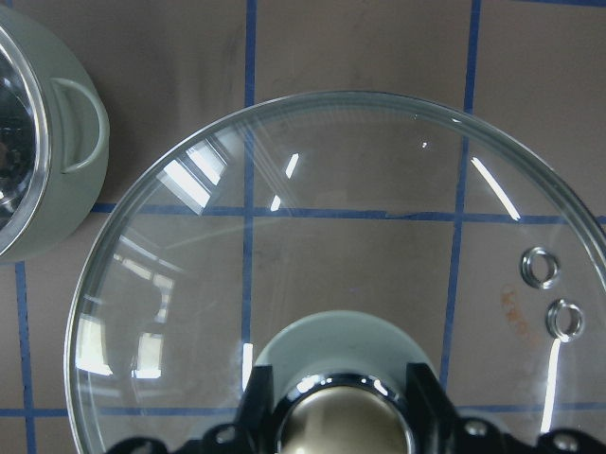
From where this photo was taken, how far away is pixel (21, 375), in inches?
about 19.1 in
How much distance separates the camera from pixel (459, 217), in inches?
about 19.3 in
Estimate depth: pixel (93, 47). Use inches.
about 17.2 in
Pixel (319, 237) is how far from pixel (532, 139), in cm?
about 25.9 cm
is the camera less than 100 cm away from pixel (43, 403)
yes
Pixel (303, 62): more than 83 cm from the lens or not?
no
